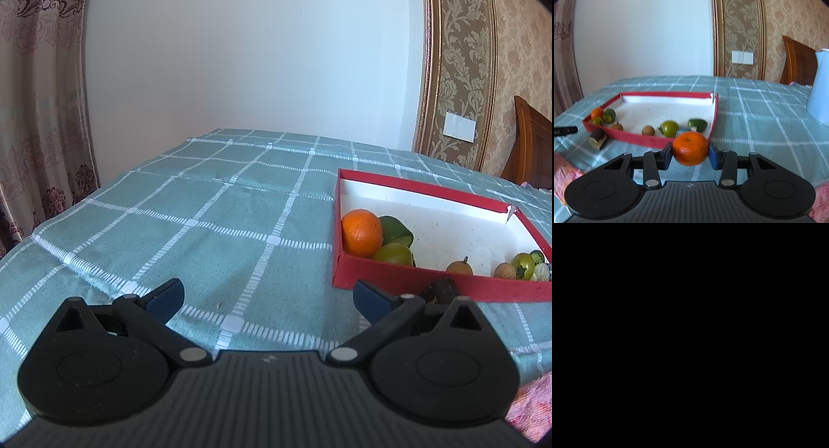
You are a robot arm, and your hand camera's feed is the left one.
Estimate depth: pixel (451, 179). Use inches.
17.8 in

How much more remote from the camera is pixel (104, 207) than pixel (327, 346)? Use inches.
5.6 in

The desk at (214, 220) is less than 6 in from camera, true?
no

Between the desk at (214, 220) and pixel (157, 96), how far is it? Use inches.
28.8 in

